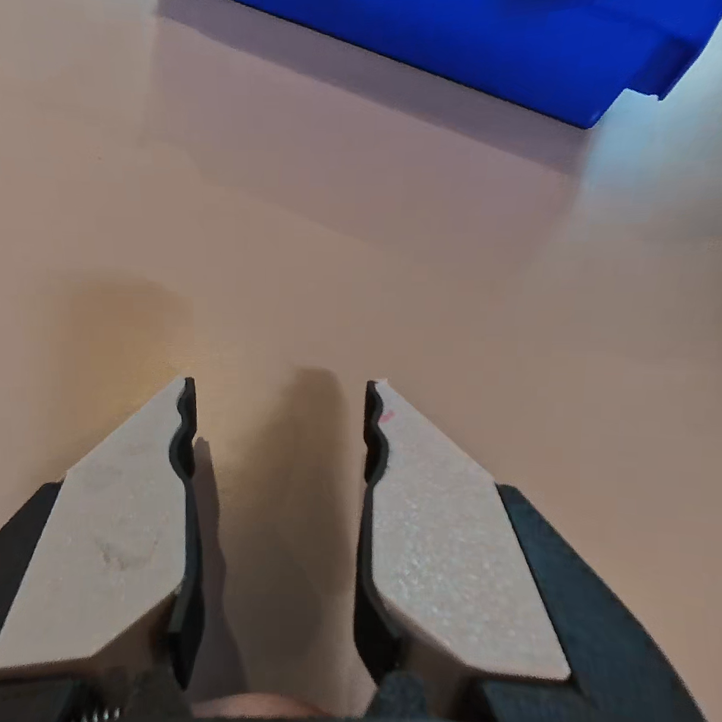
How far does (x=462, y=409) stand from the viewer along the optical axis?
194 millimetres

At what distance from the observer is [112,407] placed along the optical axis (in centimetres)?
15.9

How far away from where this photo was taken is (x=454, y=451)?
0.10 m

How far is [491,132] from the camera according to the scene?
287 mm

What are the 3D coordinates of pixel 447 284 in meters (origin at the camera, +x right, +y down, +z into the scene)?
(0.035, -0.031, 0.225)

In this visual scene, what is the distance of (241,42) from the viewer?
11.15 inches

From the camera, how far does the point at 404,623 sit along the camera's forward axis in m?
0.07

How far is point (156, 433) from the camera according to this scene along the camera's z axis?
99mm

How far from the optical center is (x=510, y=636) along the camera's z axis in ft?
0.21

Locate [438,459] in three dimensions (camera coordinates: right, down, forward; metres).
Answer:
(0.015, 0.021, 0.101)

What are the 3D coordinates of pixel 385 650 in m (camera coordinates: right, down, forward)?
(0.004, 0.044, 0.069)

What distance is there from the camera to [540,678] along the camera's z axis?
0.06 metres

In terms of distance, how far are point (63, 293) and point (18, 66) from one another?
0.14 metres
